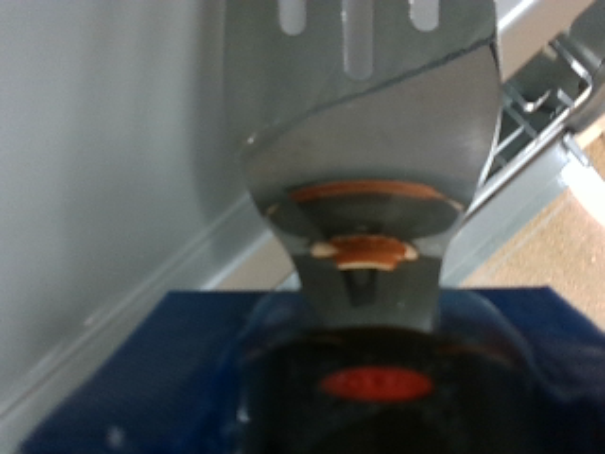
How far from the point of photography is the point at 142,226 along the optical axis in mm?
130

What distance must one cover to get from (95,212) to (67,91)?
3.0cm

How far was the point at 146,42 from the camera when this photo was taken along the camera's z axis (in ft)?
0.450

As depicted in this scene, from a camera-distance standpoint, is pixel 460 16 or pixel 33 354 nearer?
pixel 460 16

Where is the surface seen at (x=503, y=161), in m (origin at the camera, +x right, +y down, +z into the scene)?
(0.082, -0.027, 0.248)

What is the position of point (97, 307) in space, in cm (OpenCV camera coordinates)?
(-4.7, 1.8, 12.8)

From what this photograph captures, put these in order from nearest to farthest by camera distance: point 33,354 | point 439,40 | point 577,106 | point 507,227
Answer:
1. point 439,40
2. point 33,354
3. point 577,106
4. point 507,227

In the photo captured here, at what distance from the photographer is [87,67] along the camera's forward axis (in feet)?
0.449

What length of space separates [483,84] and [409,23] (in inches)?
0.63

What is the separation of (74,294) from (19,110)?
0.149 feet

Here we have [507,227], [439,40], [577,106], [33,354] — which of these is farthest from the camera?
[507,227]

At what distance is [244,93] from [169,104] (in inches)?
1.63

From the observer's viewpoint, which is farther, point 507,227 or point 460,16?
point 507,227

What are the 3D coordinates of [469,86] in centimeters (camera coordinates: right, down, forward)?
(2.7, -2.4, 9.8)

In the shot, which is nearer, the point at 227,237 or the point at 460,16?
the point at 460,16

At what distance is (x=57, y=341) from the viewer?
0.416 feet

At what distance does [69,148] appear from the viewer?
5.27 inches

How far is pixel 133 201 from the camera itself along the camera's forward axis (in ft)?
0.431

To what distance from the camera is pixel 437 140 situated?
3.85 inches

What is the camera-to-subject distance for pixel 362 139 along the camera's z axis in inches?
3.81

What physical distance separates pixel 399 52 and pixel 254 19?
0.99 inches

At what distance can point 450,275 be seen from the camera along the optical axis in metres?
0.308

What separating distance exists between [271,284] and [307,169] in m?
0.053
